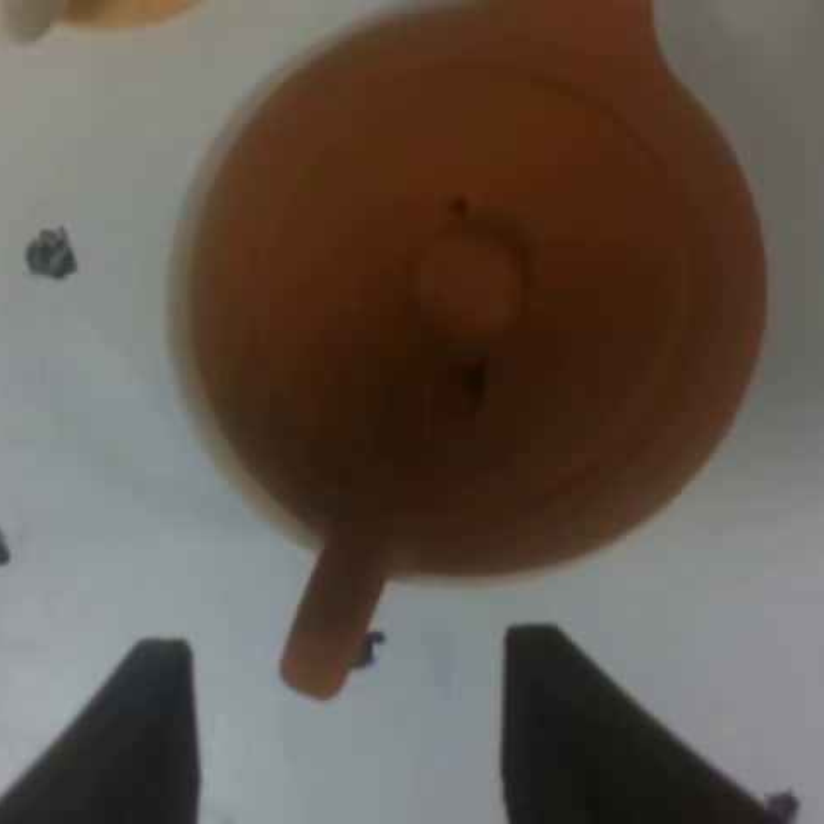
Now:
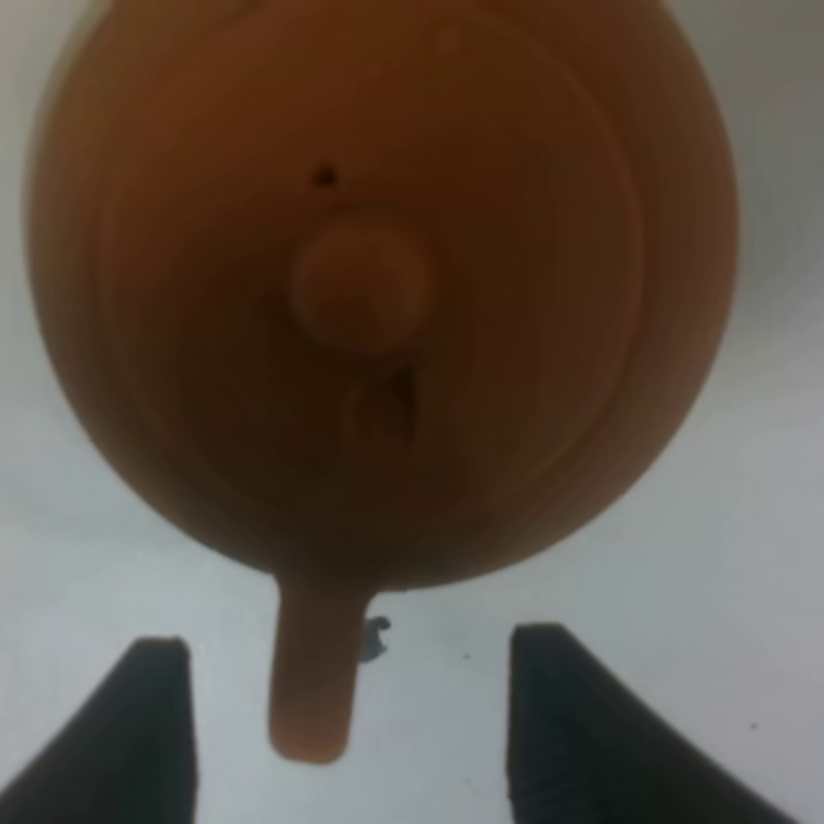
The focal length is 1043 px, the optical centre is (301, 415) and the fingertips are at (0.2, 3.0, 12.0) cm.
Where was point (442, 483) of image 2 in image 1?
[485, 456]
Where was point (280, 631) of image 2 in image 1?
[315, 568]
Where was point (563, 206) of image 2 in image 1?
[632, 268]
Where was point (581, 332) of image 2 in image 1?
[624, 368]
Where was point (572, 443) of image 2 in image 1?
[597, 456]
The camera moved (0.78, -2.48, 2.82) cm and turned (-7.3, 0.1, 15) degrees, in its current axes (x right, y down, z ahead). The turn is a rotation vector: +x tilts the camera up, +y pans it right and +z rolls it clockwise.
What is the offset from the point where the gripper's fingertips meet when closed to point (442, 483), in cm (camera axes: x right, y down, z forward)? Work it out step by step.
Match in image 1: (485, 456)
Lens distortion: small
With the camera's turn undone = (485, 456) rotated by (7.3, -0.1, -15) degrees = (471, 275)
Parallax in y = 275 - 483 = -208 px
Pixels from centre = 275 - 415 = -140 px
Depth = (focal length * move down - pixels from centre * move ahead) / parallax = (1043 * (-2.48) - (-140) * 2.82) / (-208) = (-2586.64 - (-394.8)) / (-208) = -2191.84 / (-208) = 10.5 cm
Right of the camera = (x - centre x) * depth / focal length = (442 - 301) * 10.5 / 1043 = 1.4 cm
Down from the camera = (y - centre y) * depth / focal length = (483 - 415) * 10.5 / 1043 = 0.7 cm
From the fingertips = (right, down, depth) - fingertips = (1.4, 0.7, 10.5) - (0.2, 3.0, 12.0) = (1.2, -2.3, -1.5) cm
If I closed now, would that point be between the fingertips? no
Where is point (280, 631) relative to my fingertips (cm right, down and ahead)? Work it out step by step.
Match in image 1: (315, 568)
Lens distortion: small
With the camera's turn undone = (315, 568) rotated by (7.3, -0.1, -15) degrees = (335, 427)
Parallax in y = 427 - 631 = -204 px
Pixels from centre = 427 - 415 = 12 px
Depth = (focal length * move down - pixels from centre * move ahead) / parallax = (1043 * (-2.48) - 12 * 2.82) / (-204) = (-2586.64 - 33.84) / (-204) = -2620.48 / (-204) = 12.8 cm
Right of the camera = (x - centre x) * depth / focal length = (280 - 301) * 12.8 / 1043 = -0.3 cm
Down from the camera = (y - centre y) * depth / focal length = (631 - 415) * 12.8 / 1043 = 2.7 cm
From the fingertips = (right, down, depth) - fingertips = (-0.3, 2.7, 12.8) - (0.2, 3.0, 12.0) = (-0.5, -0.3, 0.8) cm
If I closed now, would that point be between the fingertips? maybe
